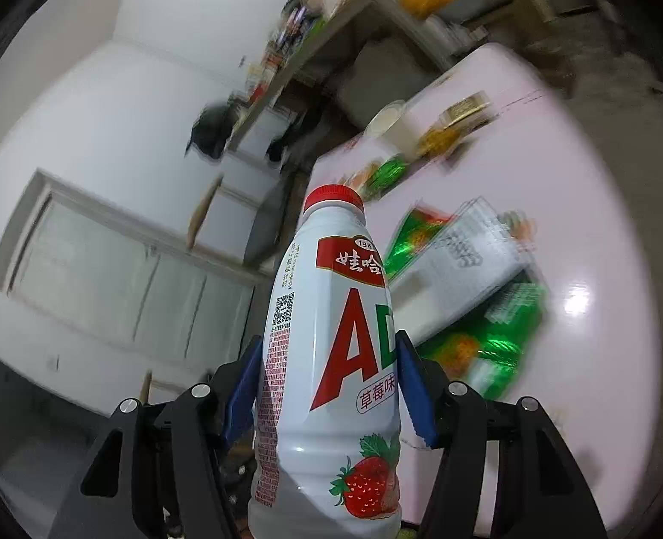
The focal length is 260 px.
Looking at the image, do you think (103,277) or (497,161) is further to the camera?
(103,277)

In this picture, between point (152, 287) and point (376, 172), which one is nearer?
point (376, 172)

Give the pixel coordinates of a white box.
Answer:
(466,257)

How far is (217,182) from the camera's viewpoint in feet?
3.875

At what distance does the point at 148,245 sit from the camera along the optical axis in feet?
5.086

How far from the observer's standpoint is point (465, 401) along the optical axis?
65 mm

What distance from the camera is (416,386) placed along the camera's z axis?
0.262 ft

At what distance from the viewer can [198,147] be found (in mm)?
1188

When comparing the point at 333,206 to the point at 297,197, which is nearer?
the point at 333,206

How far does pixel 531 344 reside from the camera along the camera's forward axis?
0.176m

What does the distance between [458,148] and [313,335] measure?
0.375 meters

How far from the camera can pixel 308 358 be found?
87mm

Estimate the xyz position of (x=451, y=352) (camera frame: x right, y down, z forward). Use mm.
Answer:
(112, 77, 219)

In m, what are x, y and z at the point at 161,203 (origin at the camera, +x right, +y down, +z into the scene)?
(-1.131, -0.445, 1.441)

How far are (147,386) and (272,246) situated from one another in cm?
105.8

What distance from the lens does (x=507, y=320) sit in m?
0.181

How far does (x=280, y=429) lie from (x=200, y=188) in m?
1.907

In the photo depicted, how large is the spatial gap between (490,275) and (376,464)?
185mm

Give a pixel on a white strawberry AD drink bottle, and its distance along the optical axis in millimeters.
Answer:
(330, 376), 82 millimeters
